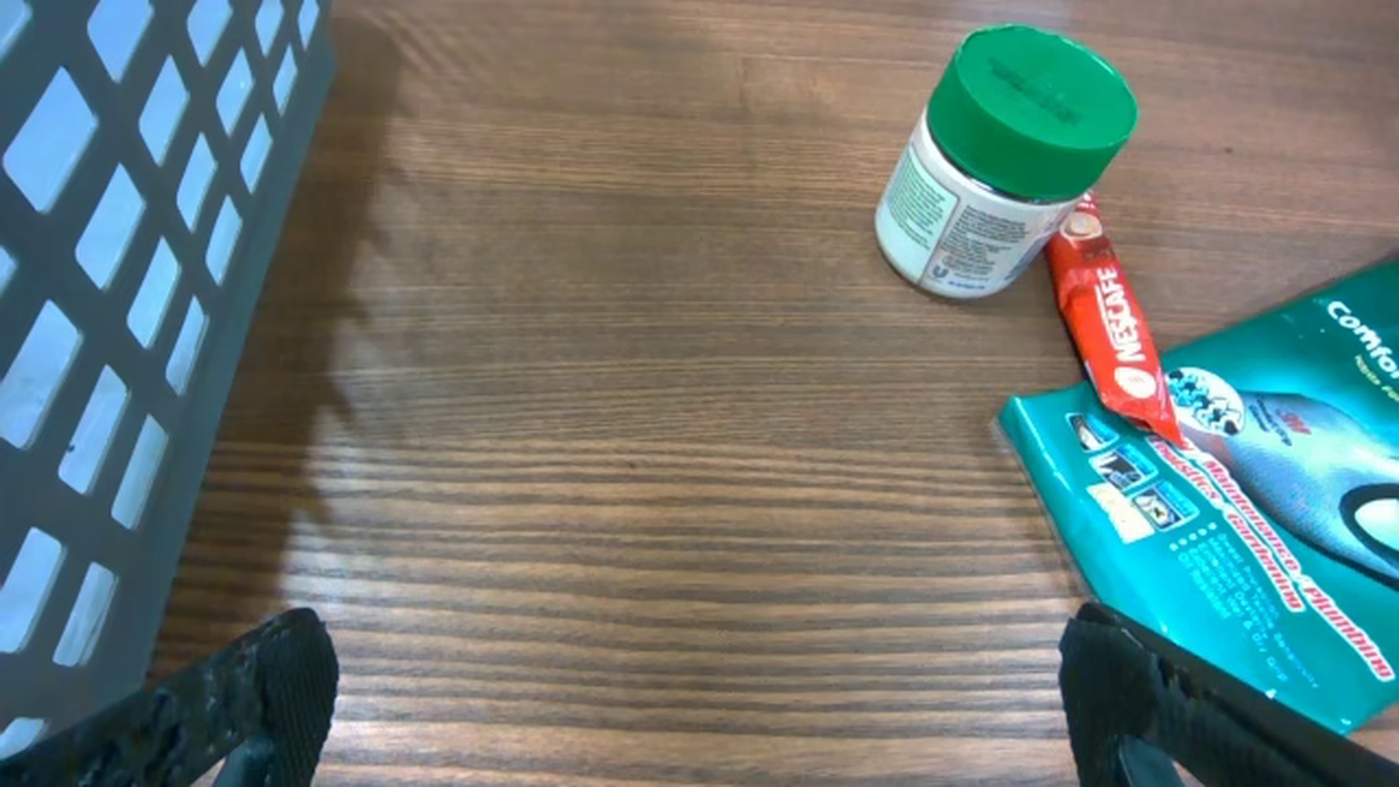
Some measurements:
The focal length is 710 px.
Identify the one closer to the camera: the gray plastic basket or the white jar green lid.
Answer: The gray plastic basket is closer to the camera.
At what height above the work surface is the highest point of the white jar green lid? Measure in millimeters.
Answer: It reaches 86 mm.
